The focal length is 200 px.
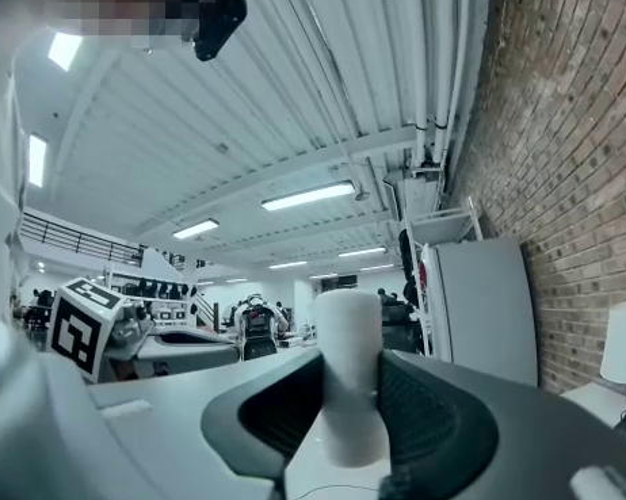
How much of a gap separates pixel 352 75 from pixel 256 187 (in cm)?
170.1

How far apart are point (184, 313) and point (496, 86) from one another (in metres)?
6.19

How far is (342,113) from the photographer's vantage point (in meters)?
1.74

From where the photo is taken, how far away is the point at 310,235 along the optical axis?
157.45 inches

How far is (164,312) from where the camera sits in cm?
409.4

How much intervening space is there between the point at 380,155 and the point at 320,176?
2.777 ft

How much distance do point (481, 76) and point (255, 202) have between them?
3.20m

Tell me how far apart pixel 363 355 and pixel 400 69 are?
2039 millimetres

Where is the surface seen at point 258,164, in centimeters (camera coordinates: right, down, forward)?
(-70.9, -106.1, 248.6)

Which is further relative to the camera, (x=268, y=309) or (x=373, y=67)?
(x=268, y=309)

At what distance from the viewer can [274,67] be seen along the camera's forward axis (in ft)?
4.36

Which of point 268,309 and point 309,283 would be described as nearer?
point 268,309

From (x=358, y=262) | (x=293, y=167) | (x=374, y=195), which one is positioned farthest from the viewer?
(x=358, y=262)

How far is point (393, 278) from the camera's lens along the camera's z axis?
4.03 m

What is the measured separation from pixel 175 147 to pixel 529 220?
3.25 metres

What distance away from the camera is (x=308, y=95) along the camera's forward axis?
159.6 centimetres

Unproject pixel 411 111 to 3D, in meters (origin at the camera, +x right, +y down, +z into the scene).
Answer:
(0.918, -1.386, 1.642)

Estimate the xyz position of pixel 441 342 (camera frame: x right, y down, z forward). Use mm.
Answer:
(663, 500, 896)

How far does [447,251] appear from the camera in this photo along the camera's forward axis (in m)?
0.96

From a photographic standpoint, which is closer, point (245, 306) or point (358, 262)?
point (245, 306)

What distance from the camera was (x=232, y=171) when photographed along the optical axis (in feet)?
8.49

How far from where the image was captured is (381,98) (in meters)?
1.55

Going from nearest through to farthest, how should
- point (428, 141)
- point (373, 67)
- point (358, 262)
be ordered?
1. point (373, 67)
2. point (428, 141)
3. point (358, 262)
